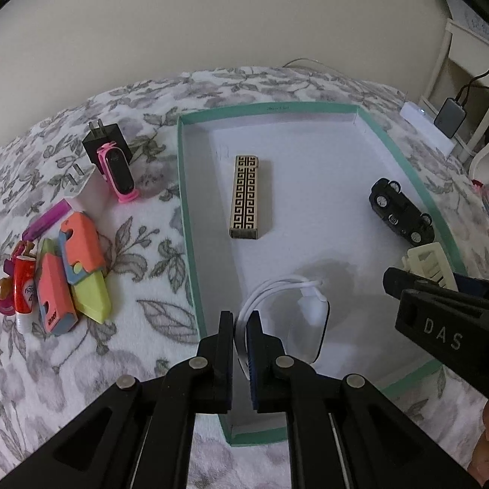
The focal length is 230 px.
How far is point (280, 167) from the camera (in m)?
0.212
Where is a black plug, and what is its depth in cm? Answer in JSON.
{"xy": [105, 139], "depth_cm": 18.6}
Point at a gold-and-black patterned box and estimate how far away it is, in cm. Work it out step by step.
Position in the image: (246, 198)
Edges: (232, 197), (257, 197)
Size in the image = 257 − 232 = 25 px
Actual size ≈ 2.0 cm
Distance = focal length × actual size ÷ size in the image = 230 × 2.0 ÷ 25 = 18.4 cm
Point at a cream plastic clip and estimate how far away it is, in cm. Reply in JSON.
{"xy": [425, 260], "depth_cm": 13.3}
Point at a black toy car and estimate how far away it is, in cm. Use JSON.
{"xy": [402, 214], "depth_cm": 16.0}
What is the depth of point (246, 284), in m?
0.168
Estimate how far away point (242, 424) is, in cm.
12.7
